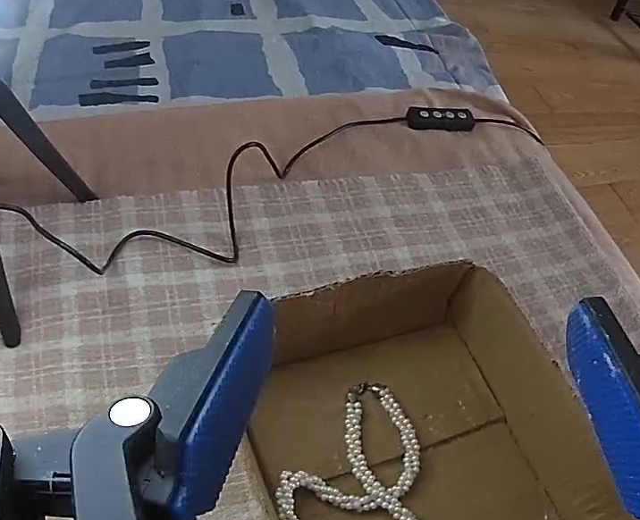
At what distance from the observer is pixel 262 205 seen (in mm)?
420

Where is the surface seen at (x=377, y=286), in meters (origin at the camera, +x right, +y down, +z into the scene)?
(0.033, 0.015, 0.320)

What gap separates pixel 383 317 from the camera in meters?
0.342

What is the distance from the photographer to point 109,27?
0.565 metres

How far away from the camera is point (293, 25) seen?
61.7 cm

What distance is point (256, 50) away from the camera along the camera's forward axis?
575 mm

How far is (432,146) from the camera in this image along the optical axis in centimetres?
48.9

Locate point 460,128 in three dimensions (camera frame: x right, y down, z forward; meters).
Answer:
(0.136, -0.128, 0.514)

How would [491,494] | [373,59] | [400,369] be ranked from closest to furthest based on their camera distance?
[491,494] < [400,369] < [373,59]

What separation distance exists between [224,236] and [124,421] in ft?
1.054

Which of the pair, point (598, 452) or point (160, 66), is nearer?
point (598, 452)

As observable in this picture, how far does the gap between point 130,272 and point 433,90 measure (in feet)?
1.190

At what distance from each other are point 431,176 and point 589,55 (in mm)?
1246

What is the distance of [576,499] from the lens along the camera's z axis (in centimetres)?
28.3

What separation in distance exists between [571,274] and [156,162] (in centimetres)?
34.7

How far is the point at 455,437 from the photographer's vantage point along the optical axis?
322mm

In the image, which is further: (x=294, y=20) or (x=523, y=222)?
(x=294, y=20)

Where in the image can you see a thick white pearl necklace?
[361,509]
